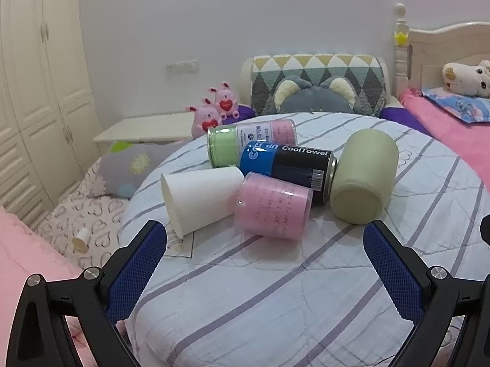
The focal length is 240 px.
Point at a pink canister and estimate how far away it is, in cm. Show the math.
Position in the image: (272, 206)
Edge pixels: (237, 199), (307, 218)
Size in the image = √((307 − 237)² + (218 − 199)²) = 73 px
Real size ≈ 6.8 cm
Depth = focal length × real size / size in the image = 240 × 6.8 / 73 = 22.4 cm
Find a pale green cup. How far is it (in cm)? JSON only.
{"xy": [364, 181], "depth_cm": 22.0}
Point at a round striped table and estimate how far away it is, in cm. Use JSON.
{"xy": [268, 286], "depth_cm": 18.5}
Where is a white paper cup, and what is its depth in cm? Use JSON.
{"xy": [200, 198], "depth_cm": 22.9}
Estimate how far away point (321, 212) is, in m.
0.267
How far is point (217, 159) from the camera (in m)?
0.348
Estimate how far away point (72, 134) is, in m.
1.406
